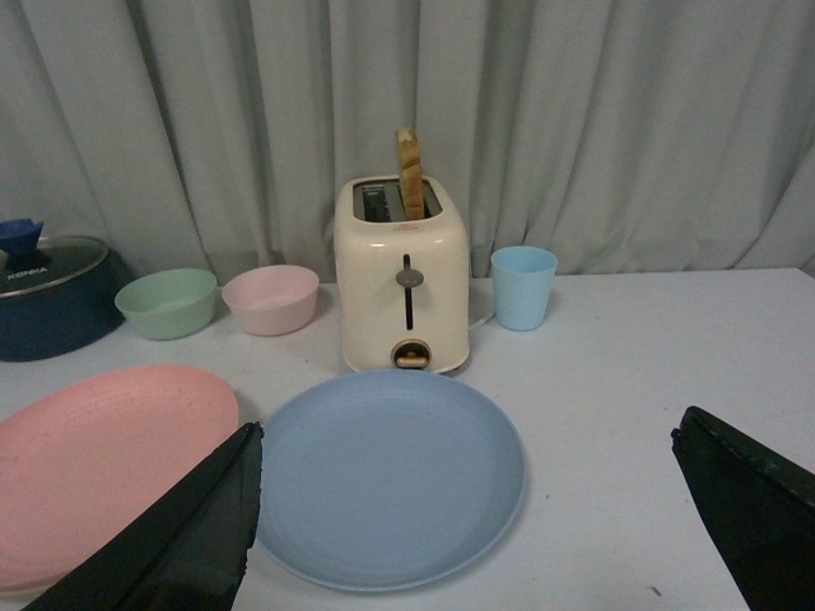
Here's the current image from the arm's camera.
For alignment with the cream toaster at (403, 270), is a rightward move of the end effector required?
no
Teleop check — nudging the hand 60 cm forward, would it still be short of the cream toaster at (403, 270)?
no
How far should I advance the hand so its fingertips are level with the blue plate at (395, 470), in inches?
9.0 in
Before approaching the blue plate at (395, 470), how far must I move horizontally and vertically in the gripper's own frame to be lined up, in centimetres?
2.0 cm to the left and 26.1 cm down
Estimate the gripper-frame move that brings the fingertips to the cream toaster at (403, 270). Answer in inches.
0.5 in to the left, 5.1 in down and 13.5 in forward
